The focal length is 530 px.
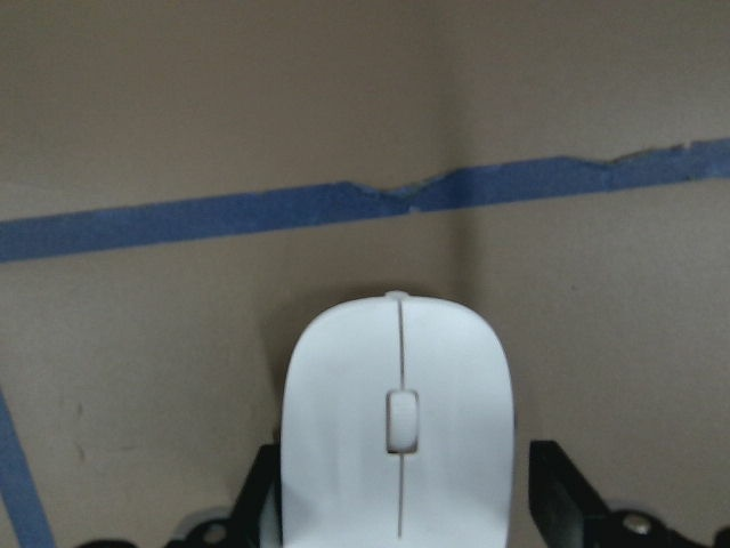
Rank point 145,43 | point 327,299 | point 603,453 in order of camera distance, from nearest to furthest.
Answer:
point 145,43, point 327,299, point 603,453

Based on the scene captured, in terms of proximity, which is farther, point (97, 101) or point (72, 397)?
point (72, 397)

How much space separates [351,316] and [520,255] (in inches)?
1.86

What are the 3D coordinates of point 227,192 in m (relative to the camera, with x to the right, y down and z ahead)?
(-0.034, -0.020, 0.129)

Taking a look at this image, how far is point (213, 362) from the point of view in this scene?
14.1 cm

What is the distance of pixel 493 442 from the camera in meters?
0.134

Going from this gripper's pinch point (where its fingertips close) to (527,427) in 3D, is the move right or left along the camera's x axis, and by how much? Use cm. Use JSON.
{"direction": "right", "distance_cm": 3.5}

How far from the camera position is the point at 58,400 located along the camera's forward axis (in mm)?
141

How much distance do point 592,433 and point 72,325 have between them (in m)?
0.147

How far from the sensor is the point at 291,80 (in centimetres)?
12.3

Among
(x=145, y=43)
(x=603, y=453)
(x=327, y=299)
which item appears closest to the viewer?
(x=145, y=43)

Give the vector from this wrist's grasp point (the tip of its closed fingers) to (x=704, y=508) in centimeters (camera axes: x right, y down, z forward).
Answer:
(9.5, 1.7, 0.7)

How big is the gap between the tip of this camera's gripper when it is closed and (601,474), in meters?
0.059

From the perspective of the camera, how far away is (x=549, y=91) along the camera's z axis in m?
0.127

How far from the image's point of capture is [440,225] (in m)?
0.135

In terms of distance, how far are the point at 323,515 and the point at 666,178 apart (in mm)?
122

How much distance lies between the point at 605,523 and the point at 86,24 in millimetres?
153

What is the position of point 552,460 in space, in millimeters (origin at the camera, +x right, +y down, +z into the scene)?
(48, 48, 137)

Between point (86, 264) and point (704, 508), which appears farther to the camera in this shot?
point (704, 508)

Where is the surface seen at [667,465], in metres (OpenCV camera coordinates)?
(0.092, 0.058, 0.162)

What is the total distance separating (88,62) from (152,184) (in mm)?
29

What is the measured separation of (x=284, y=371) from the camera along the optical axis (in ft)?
0.472

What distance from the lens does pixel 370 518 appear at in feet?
0.438

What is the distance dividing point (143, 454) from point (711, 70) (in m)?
0.179

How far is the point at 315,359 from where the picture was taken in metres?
0.130

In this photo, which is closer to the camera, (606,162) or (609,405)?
(606,162)
